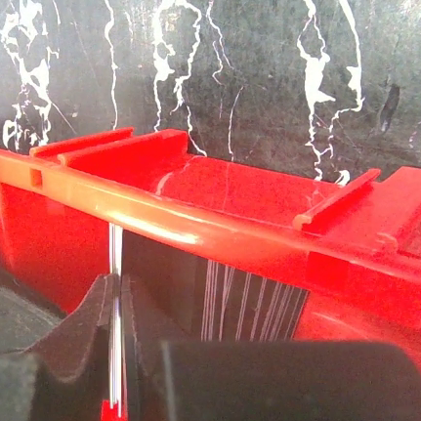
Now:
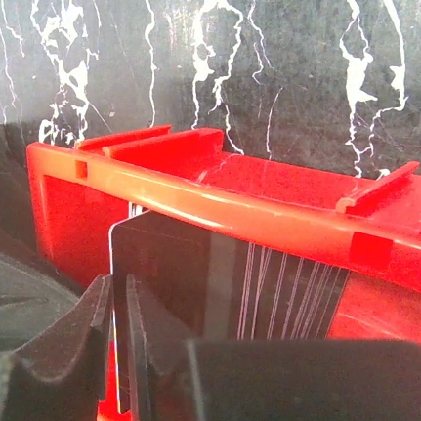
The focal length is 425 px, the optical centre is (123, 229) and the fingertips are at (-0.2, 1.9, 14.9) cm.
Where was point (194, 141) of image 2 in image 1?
[156, 144]
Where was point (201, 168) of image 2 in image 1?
[161, 175]
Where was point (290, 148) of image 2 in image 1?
[252, 149]
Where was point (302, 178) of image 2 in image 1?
[261, 186]
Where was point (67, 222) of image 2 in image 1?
[27, 231]
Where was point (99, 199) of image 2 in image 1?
[57, 205]
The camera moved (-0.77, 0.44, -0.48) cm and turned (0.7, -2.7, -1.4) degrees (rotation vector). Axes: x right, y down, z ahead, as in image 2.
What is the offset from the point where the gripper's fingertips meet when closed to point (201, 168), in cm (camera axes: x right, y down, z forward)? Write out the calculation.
In image 1: (161, 175)
Lens distortion: small
With the camera's turn undone = (161, 175) rotated by (-0.7, 2.7, 1.4) degrees = (182, 181)
Parallax in x = 182 − 201 = -19 px
Pixels from centre = 182 − 123 = 59 px
Depth = (focal length × move right − pixels from centre × move ahead) ÷ parallax = (425 × (-0.77) − 59 × (-0.48)) ÷ (-19) = (-327.25 − (-28.32)) ÷ (-19) = -298.93 ÷ (-19) = 15.7 cm
Right of the camera = (x − centre x) × depth ÷ focal length = (201 − 123) × 15.7 ÷ 425 = 2.9 cm
Down from the camera = (y − centre y) × depth ÷ focal length = (168 − 229) × 15.7 ÷ 425 = -2.3 cm
Offset = (right, down, depth) − fingertips = (2.9, -2.3, 15.7) − (-0.2, 1.9, 14.9) = (3.1, -4.2, 0.8) cm
Would the fingertips close on that exact spot? no
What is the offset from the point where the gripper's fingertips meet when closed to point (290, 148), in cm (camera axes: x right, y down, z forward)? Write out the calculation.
In image 1: (252, 149)
Lens distortion: small, but the point shifts too little to triangulate reliably
Depth by eye ≈ 16.7 cm
Right of the camera = (x − centre x) × depth ÷ focal length = (290 − 123) × 16.7 ÷ 425 = 6.6 cm
Down from the camera = (y − centre y) × depth ÷ focal length = (148 − 229) × 16.7 ÷ 425 = -3.2 cm
Offset = (right, down, depth) − fingertips = (6.6, -3.2, 16.7) − (-0.2, 1.9, 14.9) = (6.8, -5.1, 1.8) cm
Would the fingertips close on that exact spot? no
